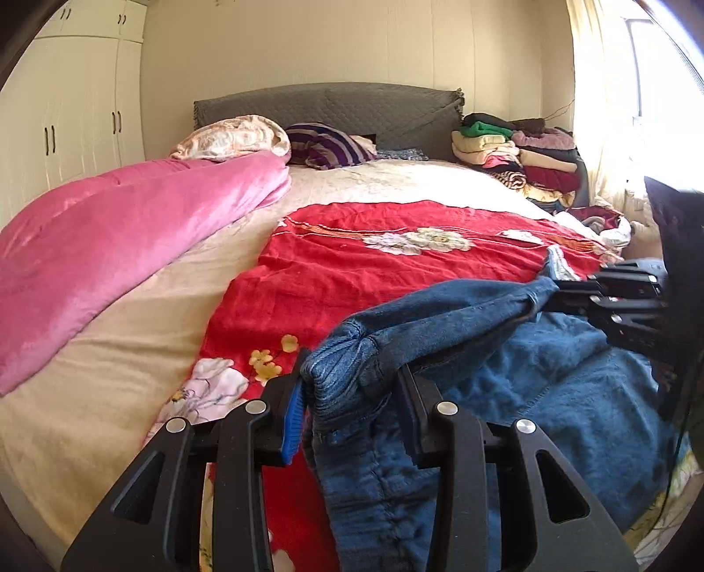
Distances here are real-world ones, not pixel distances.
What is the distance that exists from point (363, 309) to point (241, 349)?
0.14m

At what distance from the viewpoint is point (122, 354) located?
0.785 feet

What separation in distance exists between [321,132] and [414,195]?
90.8 cm

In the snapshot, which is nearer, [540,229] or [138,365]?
[138,365]

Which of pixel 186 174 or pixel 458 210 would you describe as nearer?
pixel 186 174

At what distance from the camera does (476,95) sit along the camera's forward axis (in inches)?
67.35

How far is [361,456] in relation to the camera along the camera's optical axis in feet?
0.46

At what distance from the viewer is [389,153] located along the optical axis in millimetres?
1690

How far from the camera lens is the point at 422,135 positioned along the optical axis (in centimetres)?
174.5

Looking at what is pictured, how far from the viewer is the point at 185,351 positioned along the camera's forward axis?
25.5 cm

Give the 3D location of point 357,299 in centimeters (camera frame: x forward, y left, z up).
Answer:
(30.2, -0.8, -1.1)

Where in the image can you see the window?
(651, 88)

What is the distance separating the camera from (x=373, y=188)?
2.934 ft

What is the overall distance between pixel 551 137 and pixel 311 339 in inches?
83.13

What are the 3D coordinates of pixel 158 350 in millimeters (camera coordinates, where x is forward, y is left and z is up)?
(252, 224, -71)

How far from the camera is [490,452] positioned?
6.1 centimetres

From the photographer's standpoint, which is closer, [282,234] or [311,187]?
[282,234]

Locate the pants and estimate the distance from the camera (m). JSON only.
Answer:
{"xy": [572, 374], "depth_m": 0.177}

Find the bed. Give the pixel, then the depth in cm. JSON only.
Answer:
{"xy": [132, 352], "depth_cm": 24.4}
